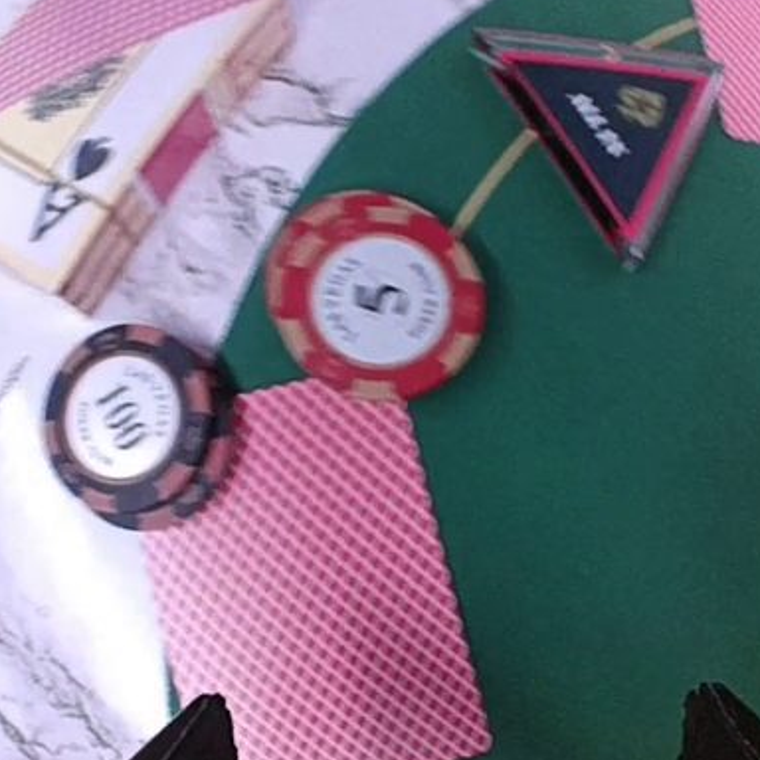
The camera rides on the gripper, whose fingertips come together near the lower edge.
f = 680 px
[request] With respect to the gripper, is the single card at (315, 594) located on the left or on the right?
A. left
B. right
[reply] A
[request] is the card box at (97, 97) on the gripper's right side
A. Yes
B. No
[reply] B
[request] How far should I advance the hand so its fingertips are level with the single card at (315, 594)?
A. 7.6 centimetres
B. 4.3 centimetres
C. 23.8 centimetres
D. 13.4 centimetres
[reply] B
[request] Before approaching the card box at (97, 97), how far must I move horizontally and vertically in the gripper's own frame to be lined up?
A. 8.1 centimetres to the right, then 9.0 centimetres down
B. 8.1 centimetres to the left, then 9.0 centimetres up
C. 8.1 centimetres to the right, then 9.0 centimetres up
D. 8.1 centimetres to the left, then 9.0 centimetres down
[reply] B
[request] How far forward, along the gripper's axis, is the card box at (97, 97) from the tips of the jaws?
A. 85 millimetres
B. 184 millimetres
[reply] A
